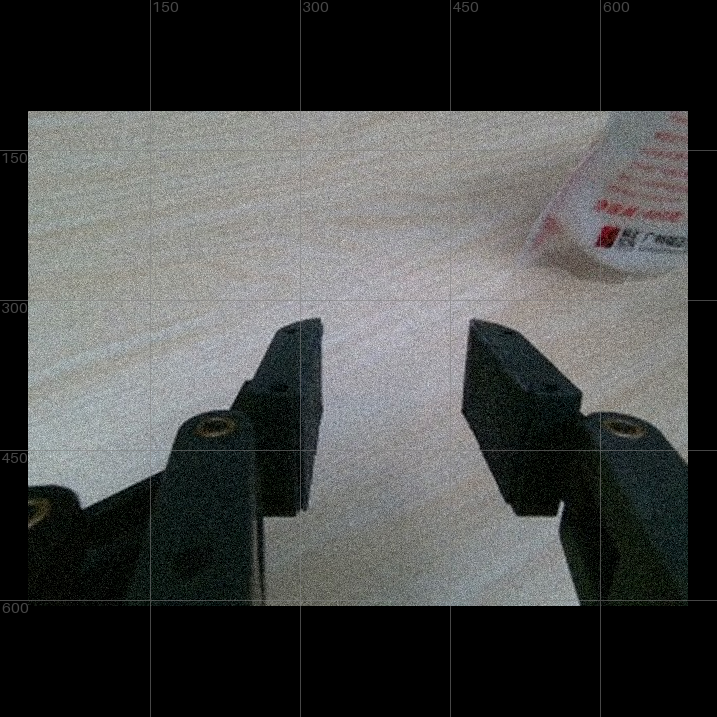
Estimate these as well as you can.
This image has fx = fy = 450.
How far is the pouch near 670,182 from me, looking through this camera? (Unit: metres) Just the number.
0.158
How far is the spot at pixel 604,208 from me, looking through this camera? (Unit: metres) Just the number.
0.173
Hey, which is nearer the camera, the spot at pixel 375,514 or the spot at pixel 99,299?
spot at pixel 375,514
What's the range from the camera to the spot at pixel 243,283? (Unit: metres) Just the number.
0.175
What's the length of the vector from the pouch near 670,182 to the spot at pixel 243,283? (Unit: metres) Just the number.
0.162
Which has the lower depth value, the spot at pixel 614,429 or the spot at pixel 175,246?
spot at pixel 614,429
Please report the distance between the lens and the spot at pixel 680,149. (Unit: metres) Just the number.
0.147
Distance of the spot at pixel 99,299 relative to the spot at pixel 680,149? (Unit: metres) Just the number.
0.207
